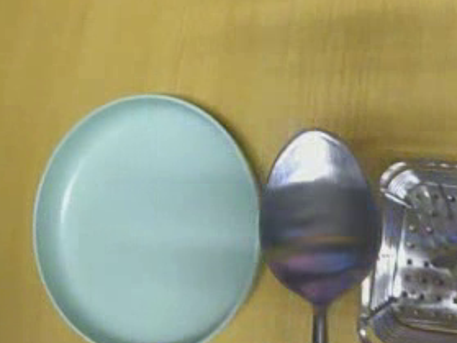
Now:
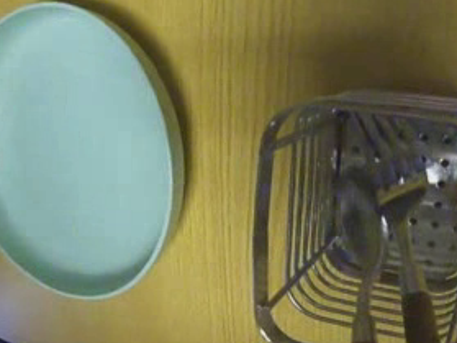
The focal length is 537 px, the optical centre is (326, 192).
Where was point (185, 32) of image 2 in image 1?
[272, 137]
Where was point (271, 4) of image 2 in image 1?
[346, 117]
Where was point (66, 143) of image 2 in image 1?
[145, 220]
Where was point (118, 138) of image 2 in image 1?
[200, 218]
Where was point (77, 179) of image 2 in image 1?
[151, 253]
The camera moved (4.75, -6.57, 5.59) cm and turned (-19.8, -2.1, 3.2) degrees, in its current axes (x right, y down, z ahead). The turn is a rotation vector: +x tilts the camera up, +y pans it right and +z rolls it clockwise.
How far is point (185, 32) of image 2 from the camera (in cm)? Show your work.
Match in image 1: (272, 137)
Lens distortion: too large to triangulate
Depth by eye: about 27.8 cm
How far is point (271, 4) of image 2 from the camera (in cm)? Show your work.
Match in image 1: (346, 117)
Lens distortion: too large to triangulate
Depth by eye: about 25.9 cm
